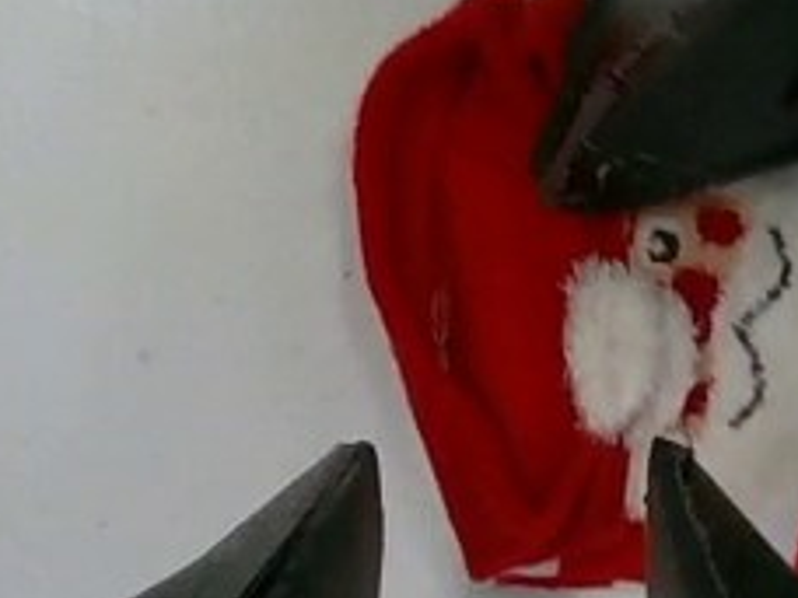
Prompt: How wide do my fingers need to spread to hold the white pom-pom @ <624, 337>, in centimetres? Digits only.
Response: 1.8

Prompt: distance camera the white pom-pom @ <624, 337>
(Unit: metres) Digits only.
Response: 0.186

